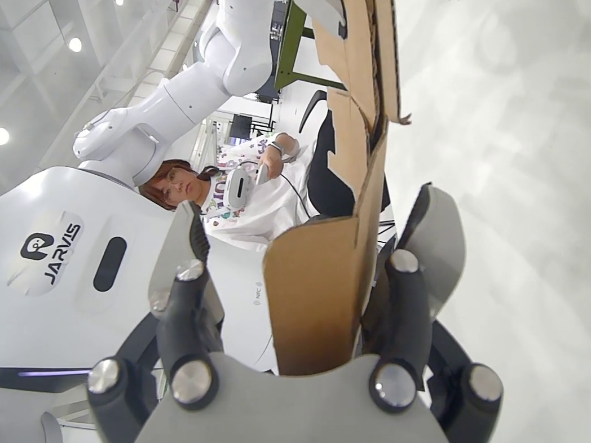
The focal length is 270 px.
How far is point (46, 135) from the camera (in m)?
4.06
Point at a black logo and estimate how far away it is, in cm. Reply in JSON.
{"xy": [35, 242], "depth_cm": 28.8}
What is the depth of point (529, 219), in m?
0.22
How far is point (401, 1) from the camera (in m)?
0.48
